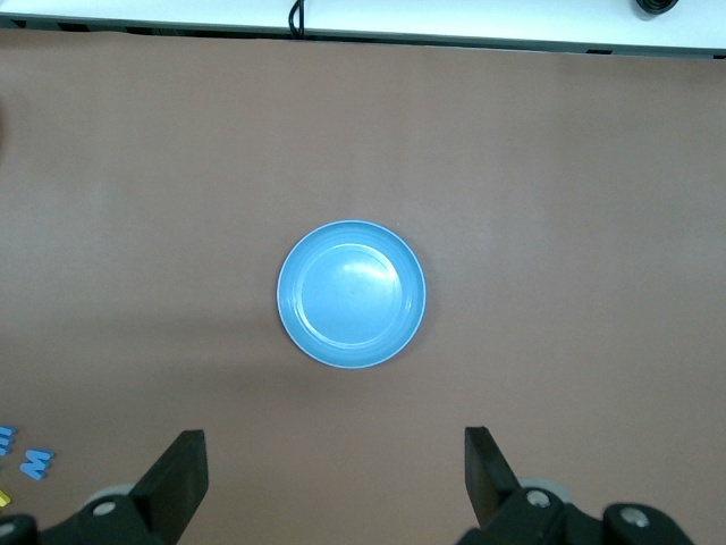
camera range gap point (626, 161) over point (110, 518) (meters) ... 0.51
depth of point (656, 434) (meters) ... 0.61
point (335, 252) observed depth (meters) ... 0.60
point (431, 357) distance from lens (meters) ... 0.61
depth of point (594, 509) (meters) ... 0.61
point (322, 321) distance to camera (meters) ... 0.60
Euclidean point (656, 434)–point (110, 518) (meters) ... 0.71
